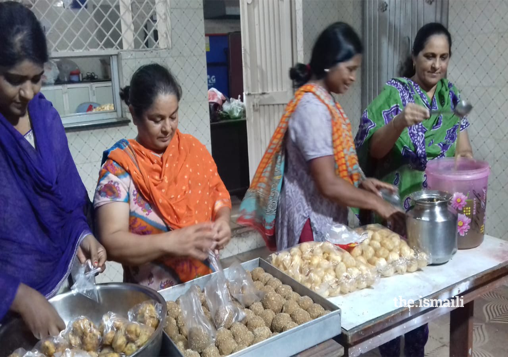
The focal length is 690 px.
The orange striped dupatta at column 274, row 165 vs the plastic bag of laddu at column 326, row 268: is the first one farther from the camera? Yes.
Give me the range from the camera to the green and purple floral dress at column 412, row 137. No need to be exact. 2.7 metres.
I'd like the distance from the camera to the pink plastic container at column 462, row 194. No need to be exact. 2.4 metres.
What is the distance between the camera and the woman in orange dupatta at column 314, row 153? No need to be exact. 2.3 metres.
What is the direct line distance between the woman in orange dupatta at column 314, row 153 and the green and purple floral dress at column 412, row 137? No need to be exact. 0.6 metres.
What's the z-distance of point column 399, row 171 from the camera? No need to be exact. 2.8 metres.
